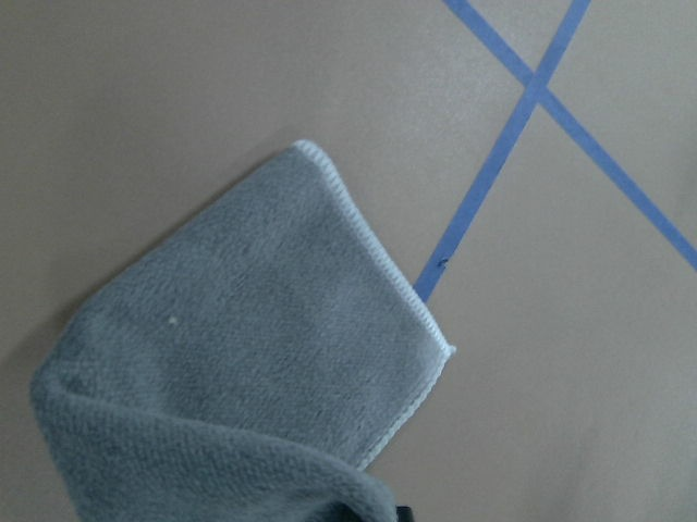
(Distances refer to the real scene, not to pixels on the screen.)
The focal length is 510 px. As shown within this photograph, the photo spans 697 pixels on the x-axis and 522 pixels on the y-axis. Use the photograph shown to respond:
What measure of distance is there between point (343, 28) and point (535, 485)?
245 mm

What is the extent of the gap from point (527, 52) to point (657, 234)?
13.6cm

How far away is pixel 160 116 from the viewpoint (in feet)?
0.618

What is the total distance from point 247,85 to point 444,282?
0.407 feet

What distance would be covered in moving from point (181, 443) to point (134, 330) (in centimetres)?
4.6

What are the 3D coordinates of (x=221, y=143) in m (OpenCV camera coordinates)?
(-0.050, -0.047, 0.197)

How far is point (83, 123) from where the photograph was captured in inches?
7.04

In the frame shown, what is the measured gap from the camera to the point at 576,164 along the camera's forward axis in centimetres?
27.3

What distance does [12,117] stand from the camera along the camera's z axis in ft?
0.561

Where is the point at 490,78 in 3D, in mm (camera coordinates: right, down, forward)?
(70, -91, 250)

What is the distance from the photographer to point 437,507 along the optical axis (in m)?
0.239

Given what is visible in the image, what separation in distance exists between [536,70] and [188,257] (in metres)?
0.198

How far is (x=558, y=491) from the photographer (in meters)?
0.272

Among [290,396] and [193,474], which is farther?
[290,396]

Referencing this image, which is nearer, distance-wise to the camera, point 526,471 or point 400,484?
point 400,484

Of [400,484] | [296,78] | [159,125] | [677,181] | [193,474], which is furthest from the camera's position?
[677,181]

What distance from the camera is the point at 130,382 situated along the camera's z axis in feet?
0.592

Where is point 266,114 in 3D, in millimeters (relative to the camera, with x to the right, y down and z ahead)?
(-33, -60, 205)

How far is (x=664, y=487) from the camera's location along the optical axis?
0.307 m

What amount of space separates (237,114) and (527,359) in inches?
7.29

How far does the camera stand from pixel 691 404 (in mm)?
316

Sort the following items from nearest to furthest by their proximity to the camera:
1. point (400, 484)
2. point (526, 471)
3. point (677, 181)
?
point (400, 484), point (526, 471), point (677, 181)

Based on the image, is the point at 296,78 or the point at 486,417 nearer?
the point at 296,78
